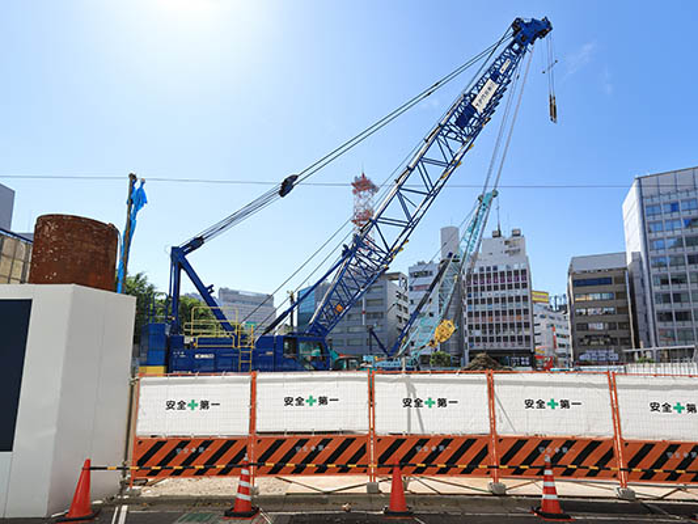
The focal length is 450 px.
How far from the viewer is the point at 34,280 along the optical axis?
25.9 feet

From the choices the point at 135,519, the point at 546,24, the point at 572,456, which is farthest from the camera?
the point at 546,24

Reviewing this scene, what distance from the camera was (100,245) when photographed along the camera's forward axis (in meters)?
8.38

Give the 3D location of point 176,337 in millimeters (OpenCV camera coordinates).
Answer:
(-8090, 3529, 21099)

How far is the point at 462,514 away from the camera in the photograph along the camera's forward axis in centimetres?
722

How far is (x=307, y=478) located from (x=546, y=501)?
461cm

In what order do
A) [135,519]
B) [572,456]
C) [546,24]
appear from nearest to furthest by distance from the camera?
[135,519]
[572,456]
[546,24]

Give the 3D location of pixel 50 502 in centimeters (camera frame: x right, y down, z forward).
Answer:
(-462, 372, 698)

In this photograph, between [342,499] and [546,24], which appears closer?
[342,499]

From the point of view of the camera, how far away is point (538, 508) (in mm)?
7391

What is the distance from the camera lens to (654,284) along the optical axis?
68288 millimetres

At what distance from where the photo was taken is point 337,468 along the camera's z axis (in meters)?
8.09

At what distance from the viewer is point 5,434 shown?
279 inches

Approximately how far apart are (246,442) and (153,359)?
14.0m

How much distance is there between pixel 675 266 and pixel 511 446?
2963 inches

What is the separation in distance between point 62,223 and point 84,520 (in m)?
4.88

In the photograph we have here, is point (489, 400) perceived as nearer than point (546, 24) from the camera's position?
Yes

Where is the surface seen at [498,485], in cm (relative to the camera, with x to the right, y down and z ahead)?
(272, 407, 819)

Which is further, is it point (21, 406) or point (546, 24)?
point (546, 24)

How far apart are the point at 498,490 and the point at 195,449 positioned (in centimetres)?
556

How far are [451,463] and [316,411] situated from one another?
2.65m

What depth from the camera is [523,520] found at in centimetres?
690

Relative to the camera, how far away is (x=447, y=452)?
27.2ft
